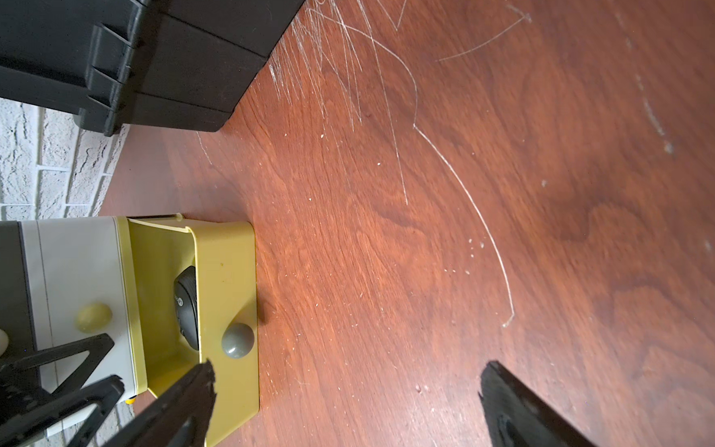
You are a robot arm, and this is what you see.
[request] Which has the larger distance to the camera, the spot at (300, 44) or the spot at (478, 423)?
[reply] The spot at (300, 44).
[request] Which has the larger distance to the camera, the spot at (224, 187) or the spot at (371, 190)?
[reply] The spot at (224, 187).
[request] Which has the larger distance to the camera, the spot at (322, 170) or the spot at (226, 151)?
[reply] The spot at (226, 151).
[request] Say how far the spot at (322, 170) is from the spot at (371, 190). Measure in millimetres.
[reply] 47 mm.
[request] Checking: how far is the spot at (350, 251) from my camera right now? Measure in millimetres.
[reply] 195 mm.
